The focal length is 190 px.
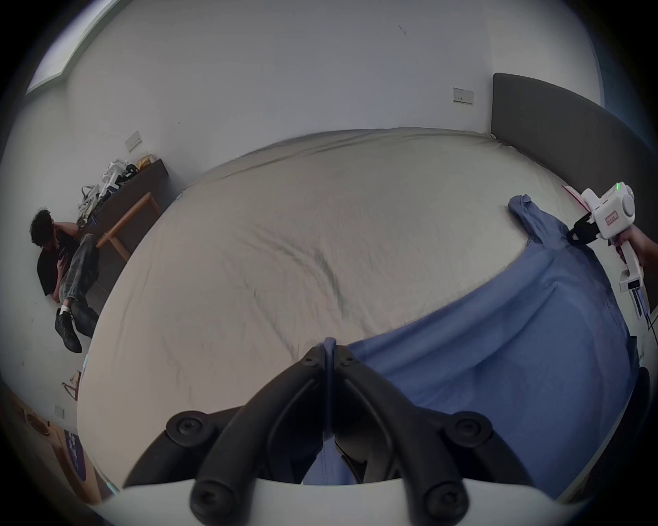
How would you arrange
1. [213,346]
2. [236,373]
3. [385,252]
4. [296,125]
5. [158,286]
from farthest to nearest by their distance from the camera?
1. [296,125]
2. [158,286]
3. [385,252]
4. [213,346]
5. [236,373]

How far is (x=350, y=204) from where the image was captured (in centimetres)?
40.0

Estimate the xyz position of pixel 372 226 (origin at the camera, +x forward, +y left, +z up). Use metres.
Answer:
(0.339, -0.077, 0.068)

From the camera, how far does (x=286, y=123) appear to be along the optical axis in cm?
88.2

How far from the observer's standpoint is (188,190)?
81.6 cm

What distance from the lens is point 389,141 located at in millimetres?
720

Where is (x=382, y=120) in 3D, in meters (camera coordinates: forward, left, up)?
(0.893, -0.308, 0.826)

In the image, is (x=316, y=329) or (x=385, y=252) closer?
(x=316, y=329)

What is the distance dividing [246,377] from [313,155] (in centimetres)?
76.5

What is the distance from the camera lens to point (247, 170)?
2.426 feet

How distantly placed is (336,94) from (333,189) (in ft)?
2.591

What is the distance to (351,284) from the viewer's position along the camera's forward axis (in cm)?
26.3

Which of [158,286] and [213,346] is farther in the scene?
[158,286]

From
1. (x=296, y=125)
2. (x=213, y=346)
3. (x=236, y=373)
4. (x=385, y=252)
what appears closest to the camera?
(x=236, y=373)

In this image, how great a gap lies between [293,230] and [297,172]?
32.7 centimetres

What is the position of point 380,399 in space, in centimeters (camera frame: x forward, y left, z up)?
(6.0, -1.9, -5.1)

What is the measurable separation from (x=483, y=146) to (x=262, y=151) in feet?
3.837

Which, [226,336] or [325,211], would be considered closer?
[226,336]

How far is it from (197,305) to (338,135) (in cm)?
96.7

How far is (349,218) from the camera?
0.365m

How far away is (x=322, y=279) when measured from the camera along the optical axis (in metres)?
0.277

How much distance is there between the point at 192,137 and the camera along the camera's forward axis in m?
0.826

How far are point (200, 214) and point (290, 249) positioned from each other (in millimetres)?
430
